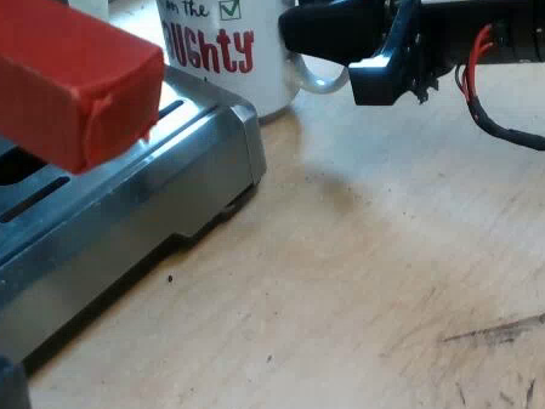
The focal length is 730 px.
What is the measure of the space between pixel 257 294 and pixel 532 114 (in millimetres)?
268

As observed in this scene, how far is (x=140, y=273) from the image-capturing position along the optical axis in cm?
34.8

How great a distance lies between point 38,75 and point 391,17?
0.950 feet

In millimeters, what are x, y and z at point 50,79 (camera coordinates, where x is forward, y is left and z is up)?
(105, 31, 17)

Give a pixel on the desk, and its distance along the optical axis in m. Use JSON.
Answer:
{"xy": [392, 296], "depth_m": 0.352}

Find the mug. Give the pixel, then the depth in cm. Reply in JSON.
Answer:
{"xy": [226, 22], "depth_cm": 40.3}

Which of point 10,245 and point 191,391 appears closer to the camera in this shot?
point 10,245

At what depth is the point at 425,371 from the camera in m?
0.317

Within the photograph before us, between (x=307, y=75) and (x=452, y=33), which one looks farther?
(x=307, y=75)

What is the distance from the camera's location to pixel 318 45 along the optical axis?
405 millimetres

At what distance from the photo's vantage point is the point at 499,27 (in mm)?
342

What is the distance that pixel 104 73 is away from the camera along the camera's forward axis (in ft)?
0.350

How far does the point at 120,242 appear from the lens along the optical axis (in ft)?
1.005

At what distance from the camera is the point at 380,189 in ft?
1.382

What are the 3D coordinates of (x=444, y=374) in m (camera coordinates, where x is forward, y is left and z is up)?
(0.317, -0.075, -0.075)

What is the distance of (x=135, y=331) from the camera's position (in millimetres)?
320

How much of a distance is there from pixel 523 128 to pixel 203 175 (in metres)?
0.251

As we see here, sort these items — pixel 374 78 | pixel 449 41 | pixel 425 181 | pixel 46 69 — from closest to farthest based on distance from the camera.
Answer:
pixel 46 69
pixel 374 78
pixel 449 41
pixel 425 181

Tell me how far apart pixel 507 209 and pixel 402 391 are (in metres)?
0.157
